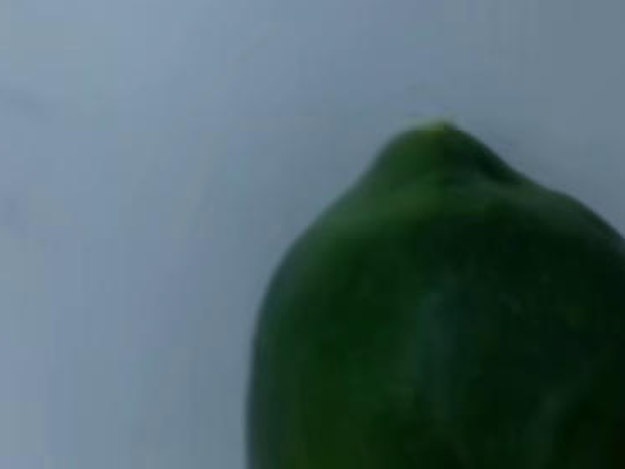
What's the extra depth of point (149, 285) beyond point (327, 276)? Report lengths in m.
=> 0.040 metres.
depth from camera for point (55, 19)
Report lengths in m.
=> 0.163 metres.
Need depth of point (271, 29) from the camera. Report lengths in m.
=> 0.168 metres.
